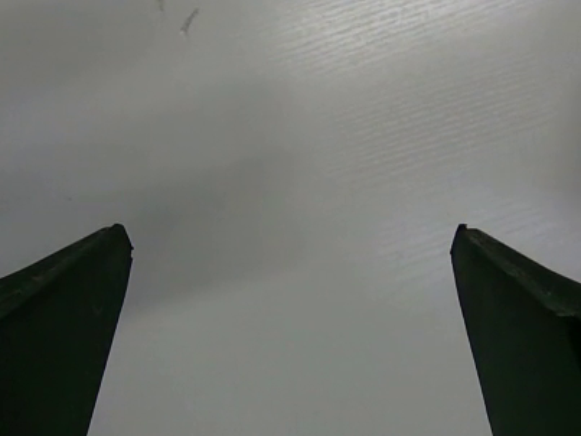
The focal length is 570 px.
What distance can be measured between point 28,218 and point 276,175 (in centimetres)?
11.8

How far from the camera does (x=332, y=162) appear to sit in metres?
0.279

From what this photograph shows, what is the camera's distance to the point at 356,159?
28.1 centimetres

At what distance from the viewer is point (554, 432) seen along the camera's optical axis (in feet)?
0.297

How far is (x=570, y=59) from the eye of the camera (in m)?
0.279

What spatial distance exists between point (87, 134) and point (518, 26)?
21.5 cm

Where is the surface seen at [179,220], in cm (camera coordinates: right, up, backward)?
(-5.4, -0.1, -27.9)

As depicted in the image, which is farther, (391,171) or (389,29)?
(391,171)

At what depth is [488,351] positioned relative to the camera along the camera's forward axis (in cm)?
12.3

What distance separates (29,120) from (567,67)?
264 millimetres

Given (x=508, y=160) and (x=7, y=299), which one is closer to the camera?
(x=7, y=299)

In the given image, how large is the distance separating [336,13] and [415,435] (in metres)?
0.242

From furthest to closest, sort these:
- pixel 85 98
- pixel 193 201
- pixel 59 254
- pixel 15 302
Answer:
pixel 193 201, pixel 85 98, pixel 59 254, pixel 15 302

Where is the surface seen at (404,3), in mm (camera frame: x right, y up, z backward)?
(54, 102, -259)

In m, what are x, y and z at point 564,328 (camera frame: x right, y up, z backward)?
(0.041, -0.017, -0.085)

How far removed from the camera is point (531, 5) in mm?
267

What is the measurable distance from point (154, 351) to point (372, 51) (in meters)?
0.187

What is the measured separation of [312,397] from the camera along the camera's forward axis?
32.0 centimetres

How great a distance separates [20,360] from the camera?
0.099m

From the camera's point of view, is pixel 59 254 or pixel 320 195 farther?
pixel 320 195

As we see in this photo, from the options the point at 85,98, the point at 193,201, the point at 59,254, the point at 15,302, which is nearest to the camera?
the point at 15,302

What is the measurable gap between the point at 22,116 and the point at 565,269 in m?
0.294

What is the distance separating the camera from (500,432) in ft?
0.381
